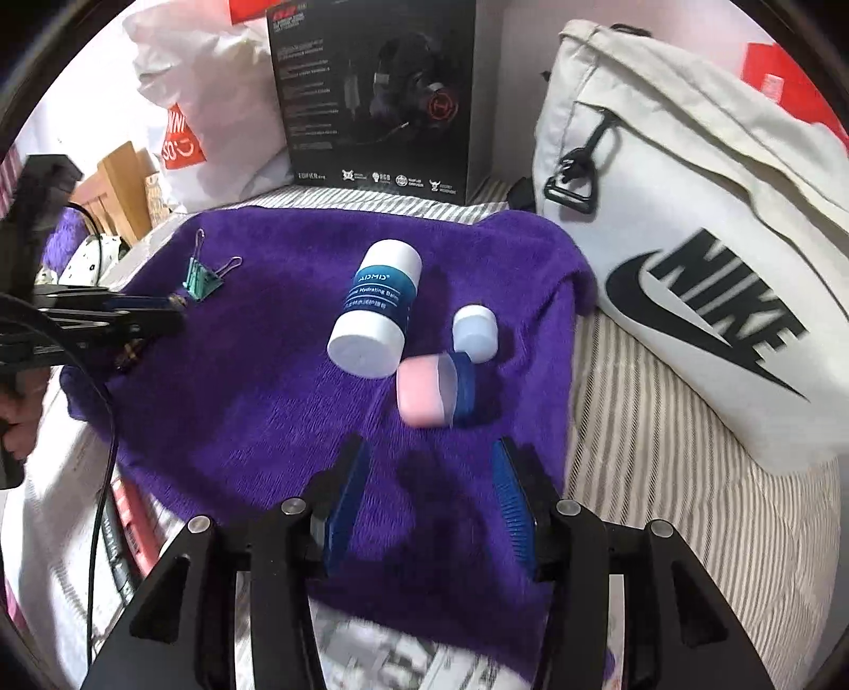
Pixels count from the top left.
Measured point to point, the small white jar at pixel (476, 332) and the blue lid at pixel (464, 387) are 1.2 inches apart.
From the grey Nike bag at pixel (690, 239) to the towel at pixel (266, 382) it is 9.5 inches.
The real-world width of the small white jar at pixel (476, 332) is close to 0.9 inches.
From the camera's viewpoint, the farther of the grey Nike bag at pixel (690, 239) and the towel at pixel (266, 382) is the towel.
